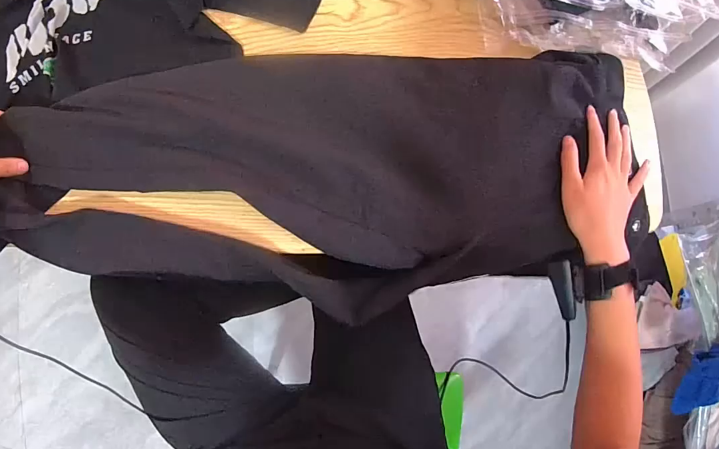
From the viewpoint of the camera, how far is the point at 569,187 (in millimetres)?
397

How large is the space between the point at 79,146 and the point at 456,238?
1.317ft

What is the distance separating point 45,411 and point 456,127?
1.460 m

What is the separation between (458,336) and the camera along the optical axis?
1.091 metres

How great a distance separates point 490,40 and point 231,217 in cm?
35.3

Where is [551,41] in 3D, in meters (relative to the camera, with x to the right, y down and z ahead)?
(0.244, -0.210, 0.423)

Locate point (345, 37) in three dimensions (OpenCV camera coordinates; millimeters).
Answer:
(-9, -205, 421)

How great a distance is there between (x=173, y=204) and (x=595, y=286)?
1.419ft

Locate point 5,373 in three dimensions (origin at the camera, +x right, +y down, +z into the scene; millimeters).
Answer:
(-1206, 580, 977)

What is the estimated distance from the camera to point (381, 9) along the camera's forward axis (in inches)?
17.02

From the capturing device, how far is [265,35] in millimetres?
410

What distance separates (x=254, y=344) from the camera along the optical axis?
42.49 inches

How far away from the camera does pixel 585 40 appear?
1.352 feet

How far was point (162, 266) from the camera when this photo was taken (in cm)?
36.3

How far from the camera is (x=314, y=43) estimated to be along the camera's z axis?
41.4 cm

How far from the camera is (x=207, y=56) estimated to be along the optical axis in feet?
1.255

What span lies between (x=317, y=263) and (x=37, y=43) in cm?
44.8

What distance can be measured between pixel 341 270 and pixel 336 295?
0.028 metres
